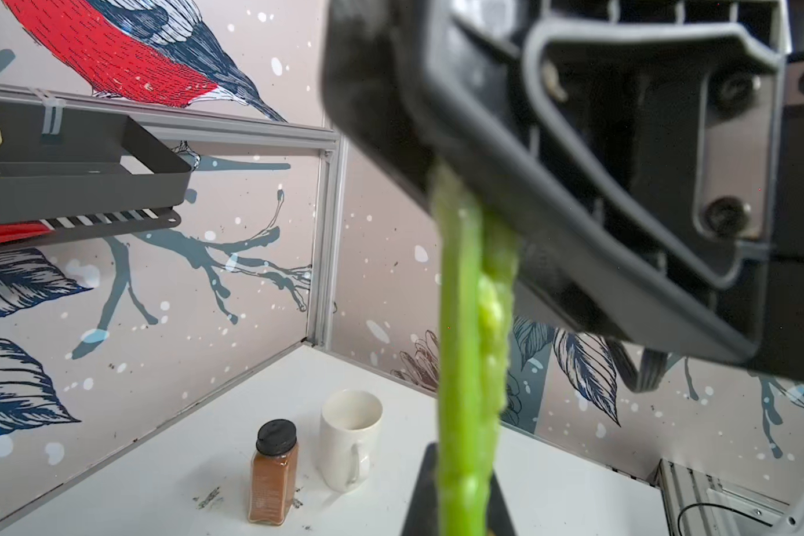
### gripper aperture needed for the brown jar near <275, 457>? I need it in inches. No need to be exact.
Something like 2 in.

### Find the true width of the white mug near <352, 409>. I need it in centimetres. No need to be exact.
It measures about 7 cm.

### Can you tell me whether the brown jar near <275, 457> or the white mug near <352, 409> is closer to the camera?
Should be the brown jar.

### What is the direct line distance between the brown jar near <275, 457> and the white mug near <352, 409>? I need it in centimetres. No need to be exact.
Close to 13 cm.

